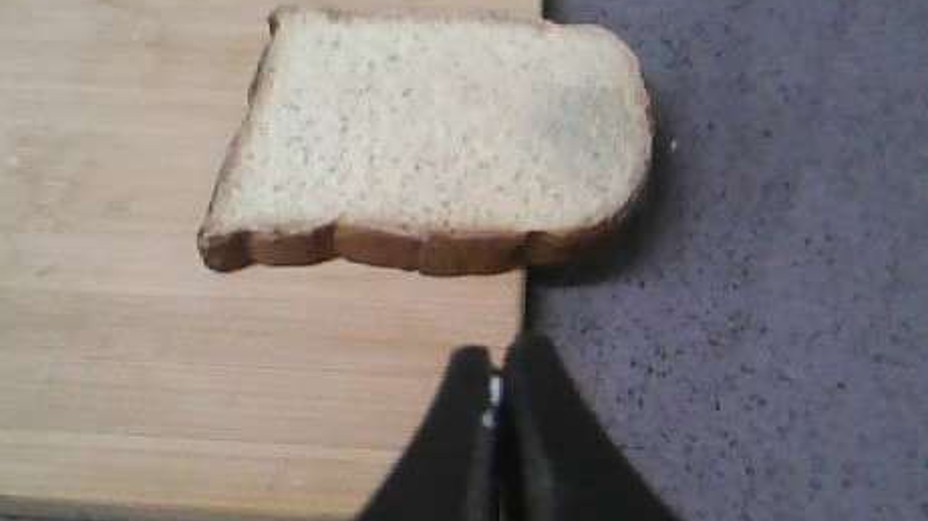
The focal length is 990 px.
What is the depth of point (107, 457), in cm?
27.2
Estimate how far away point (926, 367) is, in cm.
30.4
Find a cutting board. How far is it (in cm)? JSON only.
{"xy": [59, 365], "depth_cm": 29.1}
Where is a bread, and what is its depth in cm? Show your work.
Location: (443, 147)
Opposite edges: (234, 139), (648, 146)
Size in the image = sqrt((648 - 234)^2 + (146 - 139)^2) = 414 px
True size: about 13.6 cm
Depth = focal length * true size / size in the image = 990 * 13.6 / 414 = 32.5 cm
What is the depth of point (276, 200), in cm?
30.9
